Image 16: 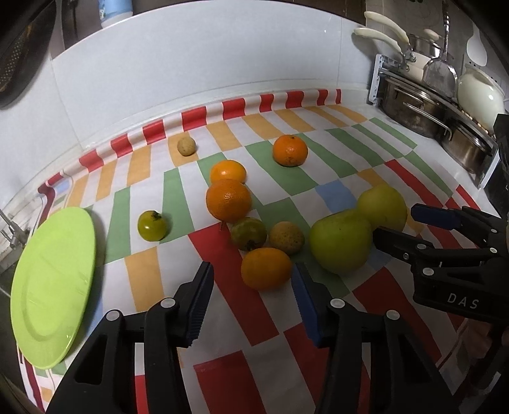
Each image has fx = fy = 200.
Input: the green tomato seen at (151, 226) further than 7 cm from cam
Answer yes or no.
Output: yes
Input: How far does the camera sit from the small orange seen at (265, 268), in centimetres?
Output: The small orange seen at (265, 268) sits about 12.3 cm away.
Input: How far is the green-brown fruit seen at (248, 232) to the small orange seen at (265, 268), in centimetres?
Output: Around 3.3 cm.
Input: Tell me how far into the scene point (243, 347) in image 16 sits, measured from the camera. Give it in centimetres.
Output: It's roughly 11.2 cm from the lens.
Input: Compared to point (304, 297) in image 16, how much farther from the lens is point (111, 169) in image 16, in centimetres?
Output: Looks like 17.9 cm.
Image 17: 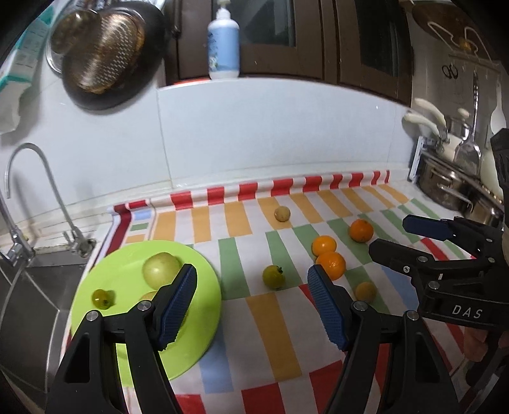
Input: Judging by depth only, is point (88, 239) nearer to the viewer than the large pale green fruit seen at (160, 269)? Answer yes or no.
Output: no
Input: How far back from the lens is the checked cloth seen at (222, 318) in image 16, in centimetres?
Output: It's roughly 12.6 cm from the lens.
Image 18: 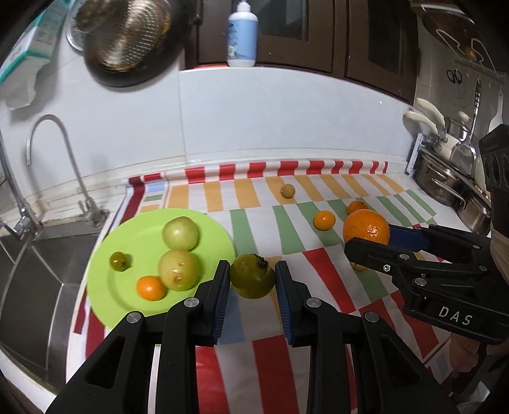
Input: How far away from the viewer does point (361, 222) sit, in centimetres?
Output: It's about 13.1 cm away.
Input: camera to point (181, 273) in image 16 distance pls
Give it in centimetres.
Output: Around 15.0 cm.
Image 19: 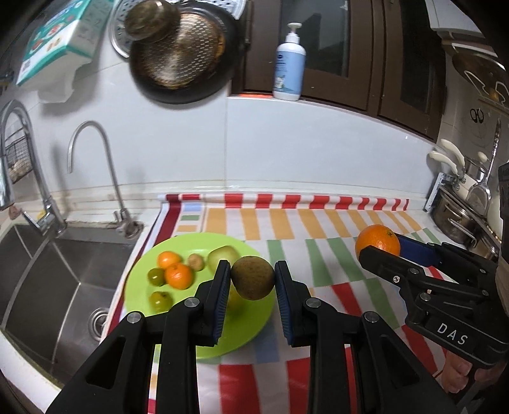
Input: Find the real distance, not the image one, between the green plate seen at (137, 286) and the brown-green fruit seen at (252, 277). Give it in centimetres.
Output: About 22.8 cm.
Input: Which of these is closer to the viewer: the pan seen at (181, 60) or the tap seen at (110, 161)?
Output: The nearer one is the pan.
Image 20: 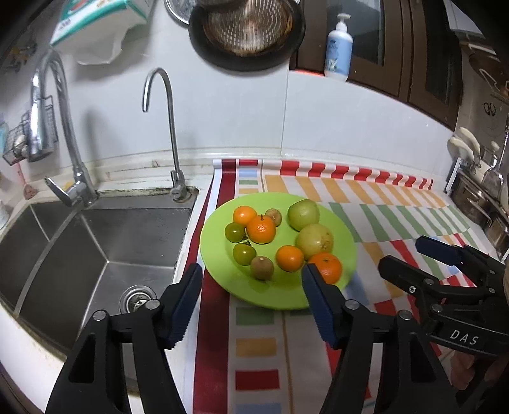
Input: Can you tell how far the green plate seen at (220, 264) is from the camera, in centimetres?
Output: Around 23.0 cm.
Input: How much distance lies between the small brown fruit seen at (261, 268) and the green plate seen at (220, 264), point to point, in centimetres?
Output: It's about 5.2 cm.
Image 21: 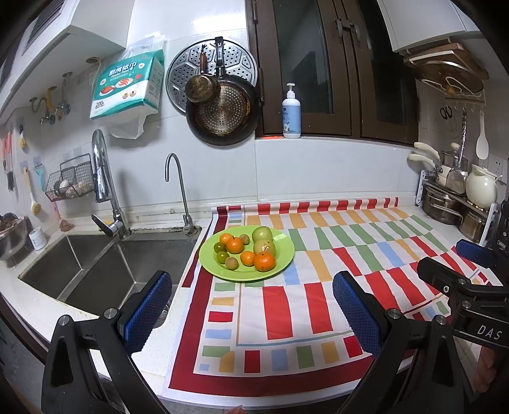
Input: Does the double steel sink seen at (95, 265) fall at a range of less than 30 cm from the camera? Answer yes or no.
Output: no
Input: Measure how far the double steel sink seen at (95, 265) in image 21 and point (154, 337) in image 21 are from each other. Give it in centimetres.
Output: ~39.4 cm
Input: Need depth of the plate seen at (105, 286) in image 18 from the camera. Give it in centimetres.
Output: Approximately 19.6 cm.
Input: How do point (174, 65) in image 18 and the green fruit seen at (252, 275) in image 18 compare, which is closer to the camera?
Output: That would be the green fruit seen at (252, 275) in image 18.
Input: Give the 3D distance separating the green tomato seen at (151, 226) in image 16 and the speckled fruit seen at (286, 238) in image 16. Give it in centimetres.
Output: Roughly 11.6 cm in a straight line.
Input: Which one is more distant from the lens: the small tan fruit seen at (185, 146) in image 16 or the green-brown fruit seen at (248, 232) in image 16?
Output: The more distant is the small tan fruit.
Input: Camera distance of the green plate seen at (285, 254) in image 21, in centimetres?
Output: The green plate seen at (285, 254) in image 21 sits about 42.5 cm away.
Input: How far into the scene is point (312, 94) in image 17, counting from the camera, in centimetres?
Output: Around 33.2 cm.
